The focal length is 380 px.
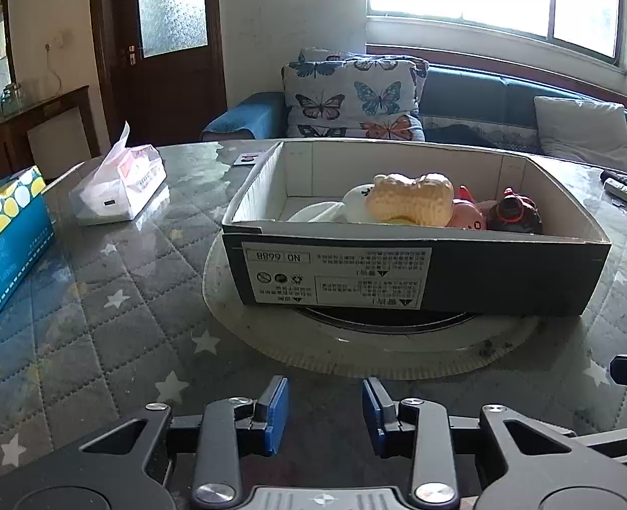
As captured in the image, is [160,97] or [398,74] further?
[160,97]

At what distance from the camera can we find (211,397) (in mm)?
214

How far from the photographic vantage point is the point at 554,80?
1.920 metres

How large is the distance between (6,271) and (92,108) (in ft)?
7.796

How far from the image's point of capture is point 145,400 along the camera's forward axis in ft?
0.689

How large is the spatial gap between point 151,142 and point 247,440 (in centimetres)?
267.8

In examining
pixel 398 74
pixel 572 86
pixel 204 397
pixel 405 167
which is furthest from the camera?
pixel 572 86

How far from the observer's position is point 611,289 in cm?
28.4

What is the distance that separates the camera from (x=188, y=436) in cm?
8.8

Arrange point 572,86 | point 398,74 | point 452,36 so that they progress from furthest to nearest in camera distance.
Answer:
1. point 452,36
2. point 572,86
3. point 398,74

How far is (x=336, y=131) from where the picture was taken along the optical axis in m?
1.612

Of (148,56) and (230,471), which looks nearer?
(230,471)

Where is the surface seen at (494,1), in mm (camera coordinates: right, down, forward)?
(1293, -1927, 2095)

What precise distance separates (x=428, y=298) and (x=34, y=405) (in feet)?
0.976

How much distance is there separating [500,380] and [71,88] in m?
2.824

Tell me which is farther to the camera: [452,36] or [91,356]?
[452,36]

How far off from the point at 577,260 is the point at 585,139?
1944 mm

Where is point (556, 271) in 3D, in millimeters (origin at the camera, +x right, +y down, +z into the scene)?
(173, 8, 228)

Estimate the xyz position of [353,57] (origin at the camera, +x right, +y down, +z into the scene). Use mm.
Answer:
(189, -984, 1679)

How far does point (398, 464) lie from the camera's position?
0.562 ft

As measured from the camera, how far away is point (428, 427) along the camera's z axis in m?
0.084

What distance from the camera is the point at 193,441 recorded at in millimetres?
88

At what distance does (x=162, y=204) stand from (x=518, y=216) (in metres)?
0.401
